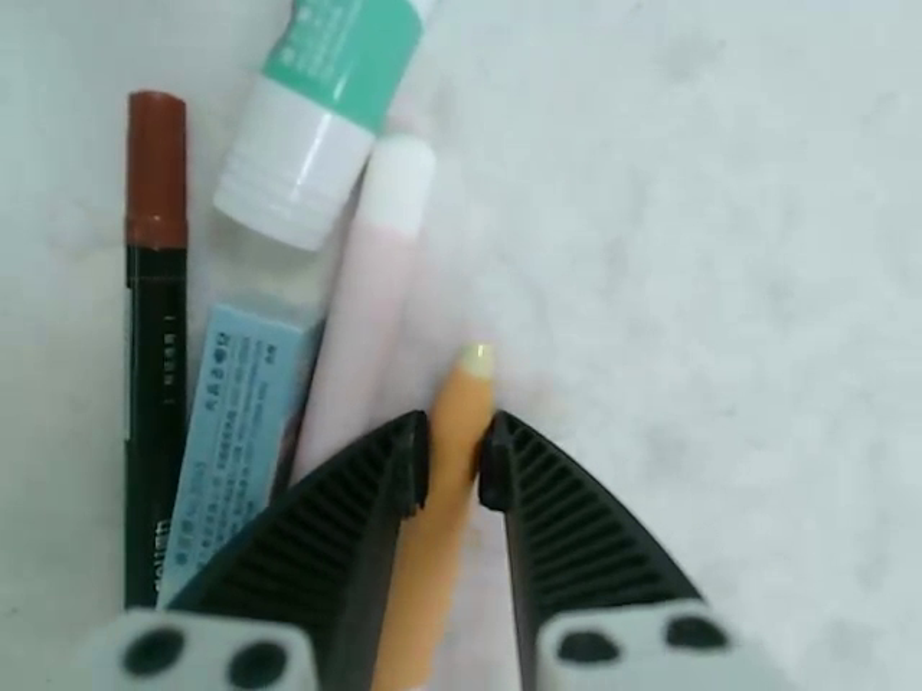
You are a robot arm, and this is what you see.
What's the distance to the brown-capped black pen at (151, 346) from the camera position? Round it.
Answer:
Roughly 5 inches.
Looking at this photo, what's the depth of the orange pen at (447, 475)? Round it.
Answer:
The orange pen at (447, 475) sits about 5 inches away.
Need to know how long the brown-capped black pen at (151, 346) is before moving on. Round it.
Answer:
4 inches or so.
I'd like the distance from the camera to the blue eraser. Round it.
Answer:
5 inches.
